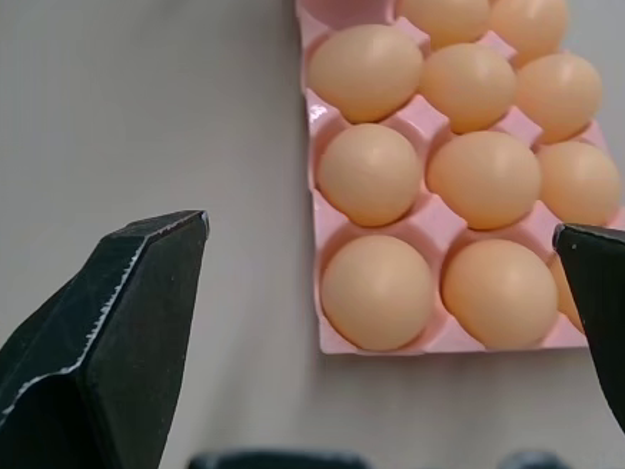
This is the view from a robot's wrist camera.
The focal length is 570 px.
The 3D distance between the tan-orange egg at 379,290 and the surface at 225,60 comes to fourteen centimetres.
The 3D distance between the surface at 143,431 and the surface at 289,0 comes to twenty-six centimetres.
The 3D distance between the surface at 361,16 and the surface at 328,112 comes to eight centimetres.
